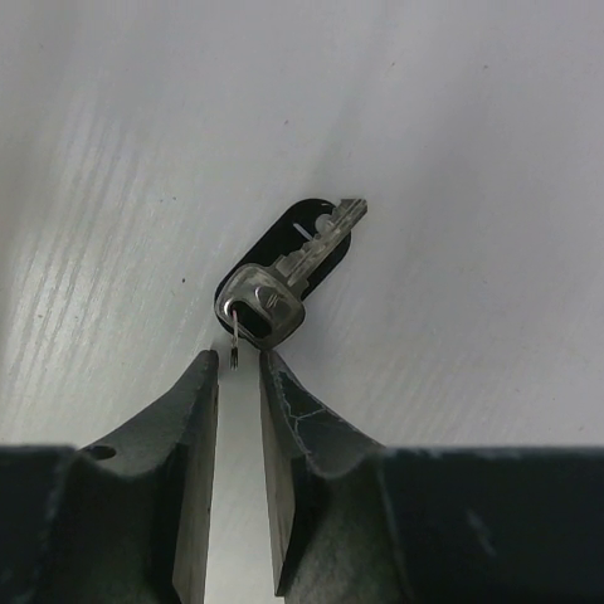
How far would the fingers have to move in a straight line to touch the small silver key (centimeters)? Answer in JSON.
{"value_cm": 2.1}
